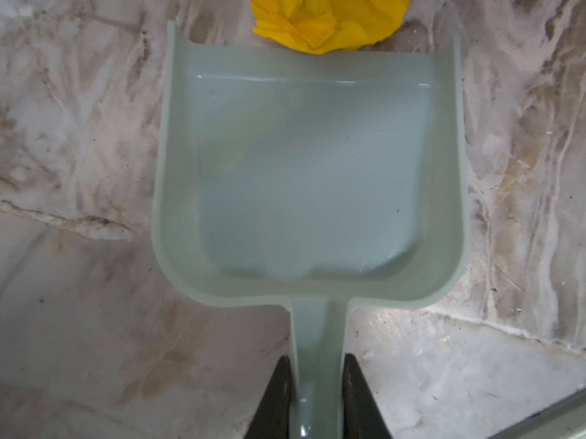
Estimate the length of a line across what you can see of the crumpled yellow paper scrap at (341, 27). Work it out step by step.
Physical size ≈ 6.8 cm
Endpoints: (254, 27), (399, 27)
Size in the image = 399 − 254 = 145 px
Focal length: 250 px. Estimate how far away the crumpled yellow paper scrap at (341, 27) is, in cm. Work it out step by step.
Distance = focal length × physical size / size in the image = 250 × 6.8 / 145 = 11.7 cm
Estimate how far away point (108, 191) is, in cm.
12.4
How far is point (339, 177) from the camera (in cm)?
12.1
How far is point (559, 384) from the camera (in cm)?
12.3
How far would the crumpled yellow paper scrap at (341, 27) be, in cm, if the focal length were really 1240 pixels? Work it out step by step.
Distance = focal length × physical size / size in the image = 1240 × 6.8 / 145 = 58.2 cm
